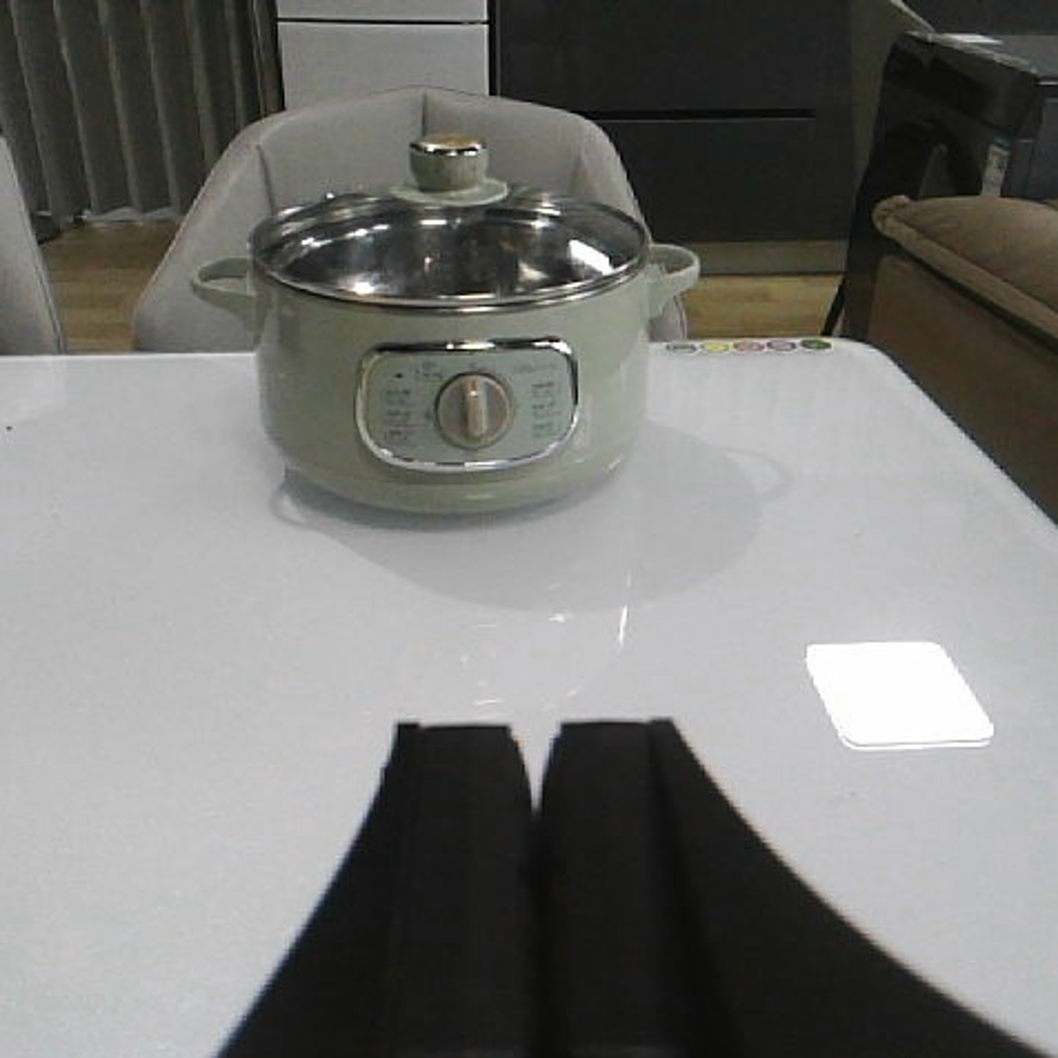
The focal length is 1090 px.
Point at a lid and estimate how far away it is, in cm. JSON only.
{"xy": [365, 234], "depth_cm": 66.1}
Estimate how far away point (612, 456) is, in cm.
65.2
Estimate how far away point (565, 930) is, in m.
0.089
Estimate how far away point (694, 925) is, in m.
0.085
